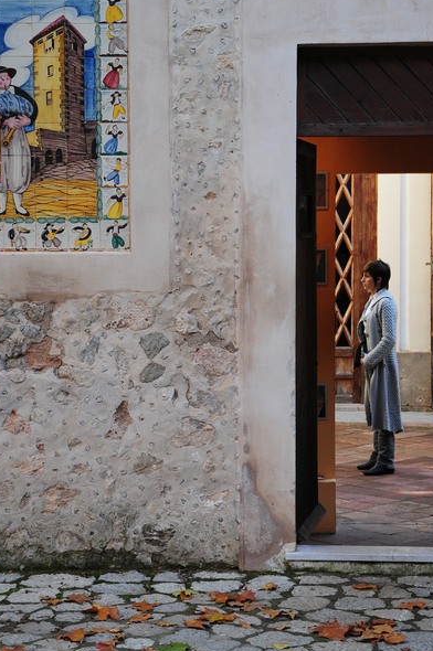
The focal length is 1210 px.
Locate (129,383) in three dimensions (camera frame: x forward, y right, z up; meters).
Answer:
(6.40, -0.46, -0.31)

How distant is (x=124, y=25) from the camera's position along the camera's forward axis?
6352 mm

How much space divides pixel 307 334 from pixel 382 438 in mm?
2669

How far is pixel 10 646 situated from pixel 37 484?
1352 millimetres

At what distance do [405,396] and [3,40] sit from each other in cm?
744

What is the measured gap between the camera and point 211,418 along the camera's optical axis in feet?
21.0

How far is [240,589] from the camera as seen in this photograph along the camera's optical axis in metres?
6.04

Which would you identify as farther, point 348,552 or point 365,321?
point 365,321

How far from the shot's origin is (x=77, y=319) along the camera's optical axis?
6411 mm

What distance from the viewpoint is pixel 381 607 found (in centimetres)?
570

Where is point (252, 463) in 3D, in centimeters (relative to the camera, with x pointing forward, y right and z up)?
(639, 19, -73)

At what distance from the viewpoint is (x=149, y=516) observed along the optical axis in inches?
253

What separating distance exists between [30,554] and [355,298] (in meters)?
7.24

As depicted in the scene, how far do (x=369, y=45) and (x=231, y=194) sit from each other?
1.07 meters

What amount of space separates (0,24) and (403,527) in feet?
12.3

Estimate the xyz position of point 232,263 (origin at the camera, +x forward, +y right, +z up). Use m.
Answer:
(6.37, 0.08, 0.33)

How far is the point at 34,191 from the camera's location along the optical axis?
21.3ft

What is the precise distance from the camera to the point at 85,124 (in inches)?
253

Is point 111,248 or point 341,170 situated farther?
point 341,170

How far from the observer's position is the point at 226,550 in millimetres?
6407
